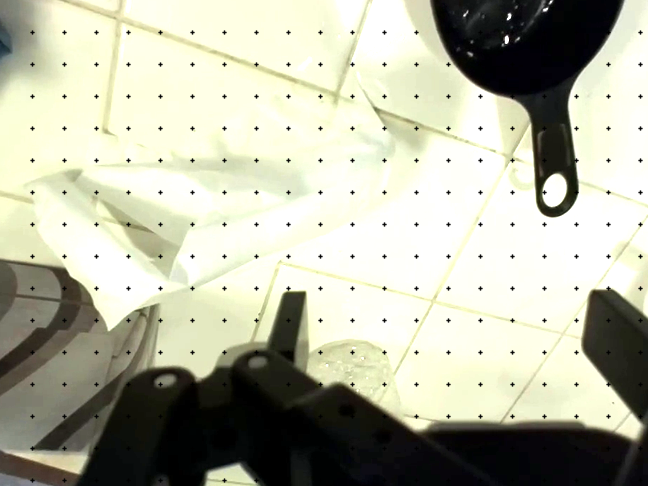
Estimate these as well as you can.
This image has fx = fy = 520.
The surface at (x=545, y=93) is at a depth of 24 cm.
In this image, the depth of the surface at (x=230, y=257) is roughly 29 cm.
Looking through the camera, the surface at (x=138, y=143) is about 29 cm away.
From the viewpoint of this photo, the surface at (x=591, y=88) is 28 cm away.
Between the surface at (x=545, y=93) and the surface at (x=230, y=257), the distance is 18 cm.
